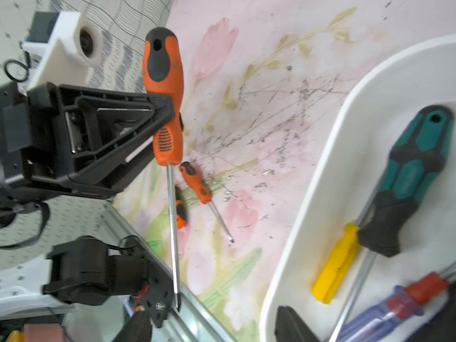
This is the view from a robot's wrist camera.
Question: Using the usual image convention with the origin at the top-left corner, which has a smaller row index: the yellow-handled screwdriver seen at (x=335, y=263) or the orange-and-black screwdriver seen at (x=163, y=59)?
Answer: the orange-and-black screwdriver

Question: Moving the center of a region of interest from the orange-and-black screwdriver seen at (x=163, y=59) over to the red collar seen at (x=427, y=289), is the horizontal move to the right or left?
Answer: right

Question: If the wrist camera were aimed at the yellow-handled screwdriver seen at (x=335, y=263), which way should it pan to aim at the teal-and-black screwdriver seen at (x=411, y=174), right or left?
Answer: right

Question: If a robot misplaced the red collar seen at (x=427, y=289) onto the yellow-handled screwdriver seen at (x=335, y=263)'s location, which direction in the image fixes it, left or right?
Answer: right

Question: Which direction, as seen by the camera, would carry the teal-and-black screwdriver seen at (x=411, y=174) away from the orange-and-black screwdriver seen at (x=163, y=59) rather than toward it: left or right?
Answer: right

